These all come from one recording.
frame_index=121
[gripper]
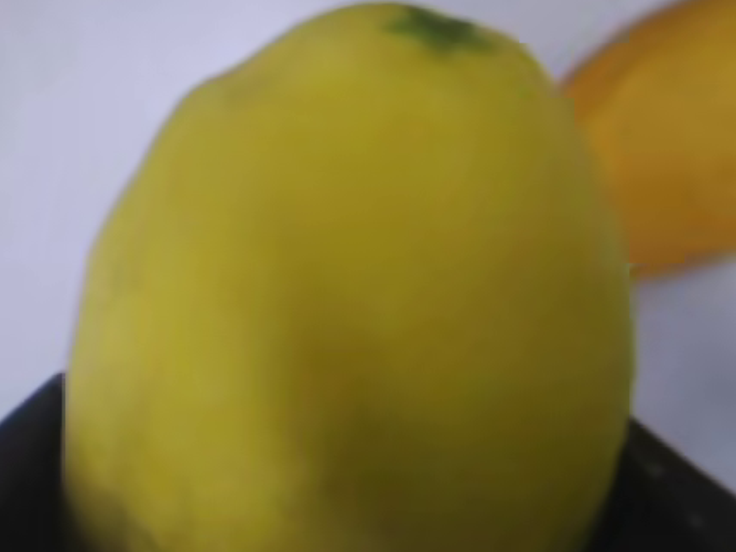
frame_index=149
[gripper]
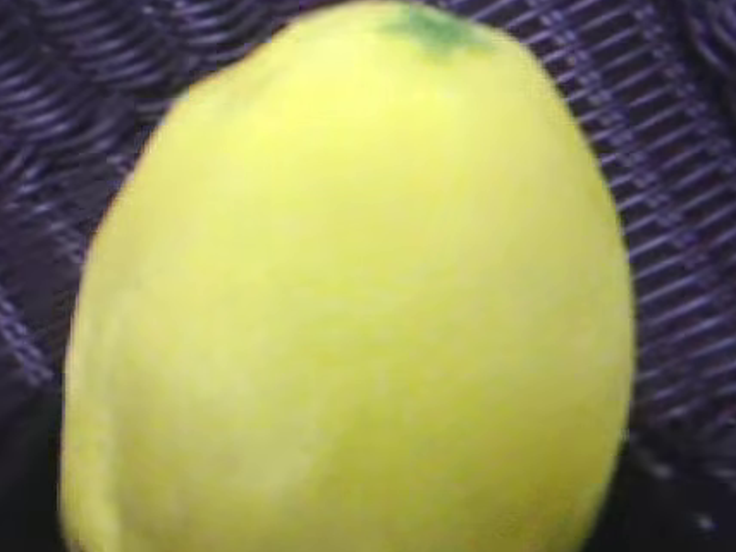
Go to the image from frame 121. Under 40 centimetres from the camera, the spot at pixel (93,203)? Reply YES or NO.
YES

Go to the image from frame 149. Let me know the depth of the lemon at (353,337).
About 7.3 centimetres

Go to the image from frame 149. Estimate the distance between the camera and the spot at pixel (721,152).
About 22.0 centimetres

